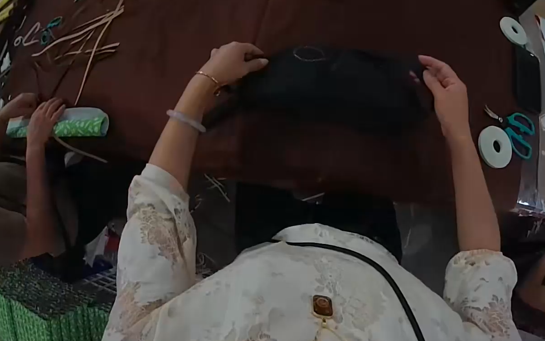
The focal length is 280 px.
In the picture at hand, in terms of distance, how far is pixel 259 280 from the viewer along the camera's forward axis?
0.766 feet

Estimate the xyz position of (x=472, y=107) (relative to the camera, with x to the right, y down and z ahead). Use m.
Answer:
(0.390, -0.142, 0.441)

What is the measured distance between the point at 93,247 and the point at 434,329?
1016 millimetres

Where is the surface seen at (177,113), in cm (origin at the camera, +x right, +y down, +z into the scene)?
(-13.5, -8.2, 37.3)

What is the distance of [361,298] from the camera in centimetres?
22.7

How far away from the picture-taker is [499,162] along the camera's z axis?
40.7 centimetres

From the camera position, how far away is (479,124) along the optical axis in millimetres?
425

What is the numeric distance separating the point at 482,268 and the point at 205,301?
33.9cm

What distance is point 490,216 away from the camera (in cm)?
31.9

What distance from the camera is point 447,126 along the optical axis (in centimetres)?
34.6

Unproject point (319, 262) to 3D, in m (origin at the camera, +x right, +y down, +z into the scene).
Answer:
(0.047, 0.095, 0.273)

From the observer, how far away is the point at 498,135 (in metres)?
0.41

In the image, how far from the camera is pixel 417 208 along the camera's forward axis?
1.14 meters

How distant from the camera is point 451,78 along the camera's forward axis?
334mm

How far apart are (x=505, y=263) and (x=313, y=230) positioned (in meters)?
0.30
